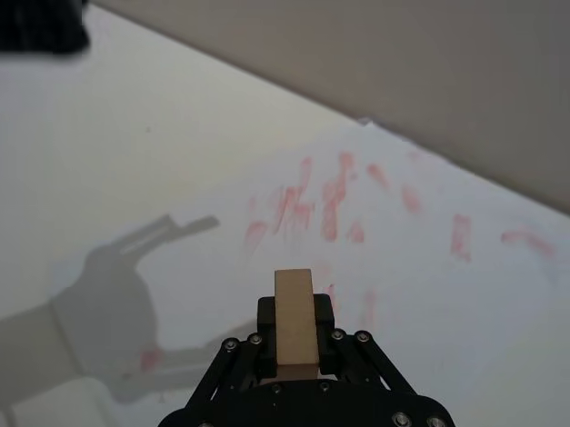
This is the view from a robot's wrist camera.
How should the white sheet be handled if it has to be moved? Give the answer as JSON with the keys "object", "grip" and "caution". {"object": "white sheet", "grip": "pinch it gently by an edge", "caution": "avoid creasing it or smearing the red marks"}
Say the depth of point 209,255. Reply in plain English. Point 209,255 appears at a camera distance of 23.2 cm.
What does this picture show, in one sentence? A black robotic gripper holds a wooden block above a white sheet covered in faint red marks, with the gripper's shadow falling to the left.
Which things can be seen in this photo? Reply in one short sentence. A black gripper, a wooden block, a white sheet with red marks, a pale surface and a dark object in the corner are in view.
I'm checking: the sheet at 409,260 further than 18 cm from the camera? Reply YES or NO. YES.
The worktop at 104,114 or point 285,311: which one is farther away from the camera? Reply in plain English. Between point 285,311 and the worktop at 104,114, the one that lies farther from the camera is the worktop at 104,114.
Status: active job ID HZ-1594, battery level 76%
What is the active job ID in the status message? HZ-1594
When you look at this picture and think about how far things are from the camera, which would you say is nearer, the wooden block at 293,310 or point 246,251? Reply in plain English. Comparing how far the wooden block at 293,310 and point 246,251 are from the camera, the nearer is the wooden block at 293,310.
